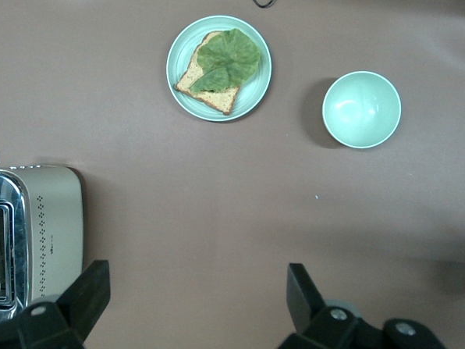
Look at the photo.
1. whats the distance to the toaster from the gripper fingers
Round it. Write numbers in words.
Sixteen inches.
